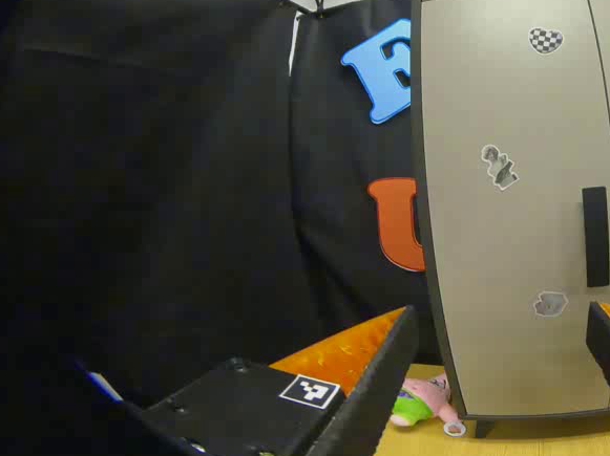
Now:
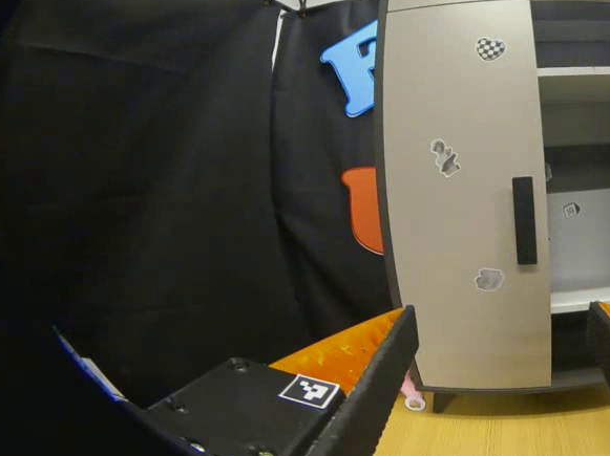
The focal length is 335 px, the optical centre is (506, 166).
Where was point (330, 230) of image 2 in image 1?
[356, 245]
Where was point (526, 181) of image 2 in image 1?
[598, 192]
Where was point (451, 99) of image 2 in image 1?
[504, 97]
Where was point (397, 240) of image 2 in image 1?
[440, 257]
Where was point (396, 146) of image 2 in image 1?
[437, 153]
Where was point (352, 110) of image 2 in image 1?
[377, 116]
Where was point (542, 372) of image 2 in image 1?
[598, 397]
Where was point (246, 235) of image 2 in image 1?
[264, 250]
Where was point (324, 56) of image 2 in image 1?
[345, 58]
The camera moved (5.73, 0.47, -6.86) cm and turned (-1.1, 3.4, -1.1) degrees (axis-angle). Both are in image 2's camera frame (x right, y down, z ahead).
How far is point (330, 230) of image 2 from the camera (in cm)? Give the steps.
Match in image 1: (356, 245)
Lens distortion: too large to triangulate
Depth by eye ≈ 95.1 cm
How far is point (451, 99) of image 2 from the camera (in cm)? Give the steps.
Match in image 1: (504, 97)
Lens distortion: too large to triangulate
Depth by eye ≈ 49.3 cm
